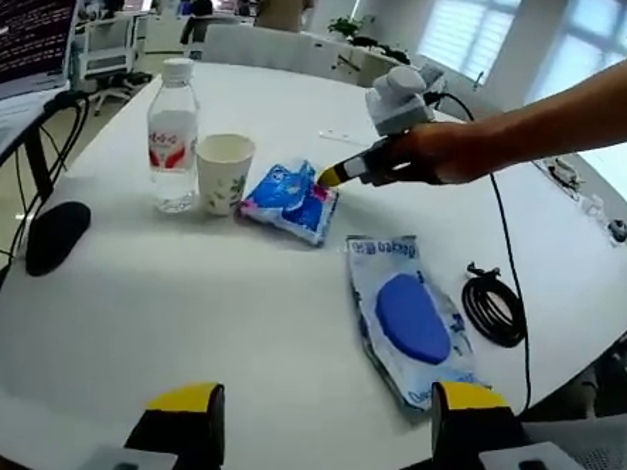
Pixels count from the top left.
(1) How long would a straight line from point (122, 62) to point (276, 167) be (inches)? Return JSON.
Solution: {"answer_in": 106.2}
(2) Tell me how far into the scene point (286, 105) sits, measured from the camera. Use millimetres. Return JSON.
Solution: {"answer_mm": 696}
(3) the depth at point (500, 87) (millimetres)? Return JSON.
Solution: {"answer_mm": 2414}
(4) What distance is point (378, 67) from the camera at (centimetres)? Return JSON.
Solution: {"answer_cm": 310.3}
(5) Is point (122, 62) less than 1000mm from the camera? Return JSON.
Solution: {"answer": false}
